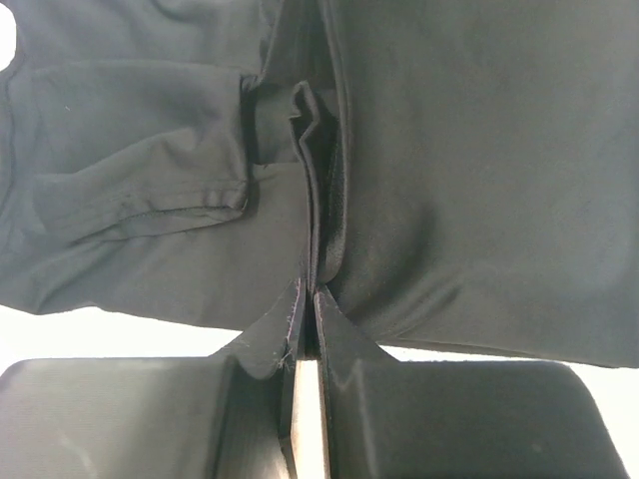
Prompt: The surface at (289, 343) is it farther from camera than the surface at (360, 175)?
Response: no

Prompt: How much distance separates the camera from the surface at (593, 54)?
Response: approx. 184 millimeters

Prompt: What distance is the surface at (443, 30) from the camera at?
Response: approx. 197 millimeters

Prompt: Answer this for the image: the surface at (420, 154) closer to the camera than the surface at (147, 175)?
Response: yes

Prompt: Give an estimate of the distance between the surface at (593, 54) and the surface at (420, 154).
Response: approx. 91 millimeters

